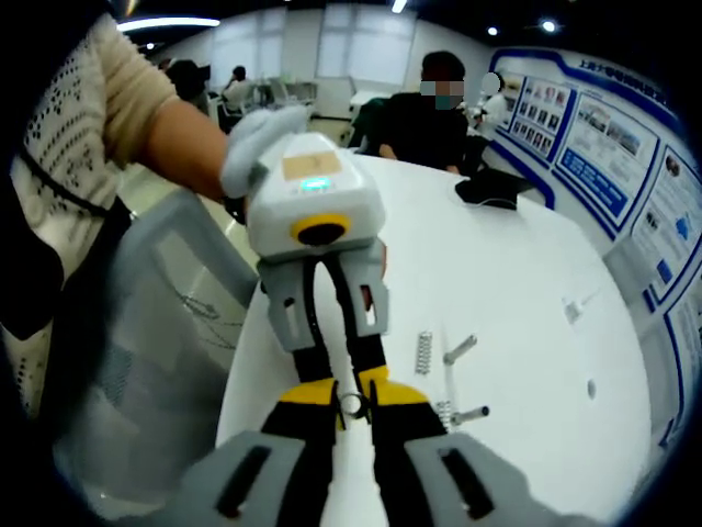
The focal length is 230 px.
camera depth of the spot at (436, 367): 0.25 m
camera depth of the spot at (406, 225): 0.42 m
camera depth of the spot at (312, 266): 0.16 m
